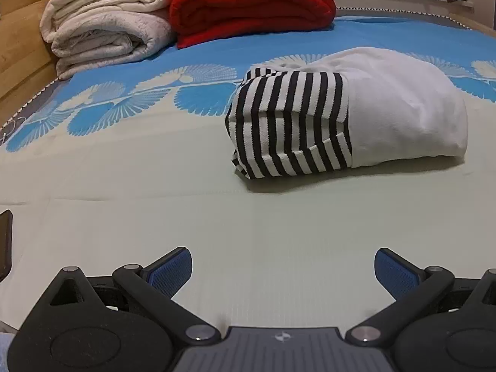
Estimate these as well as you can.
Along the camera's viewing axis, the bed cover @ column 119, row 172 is 374 millimeters out.
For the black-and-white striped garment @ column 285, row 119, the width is 138 millimeters.
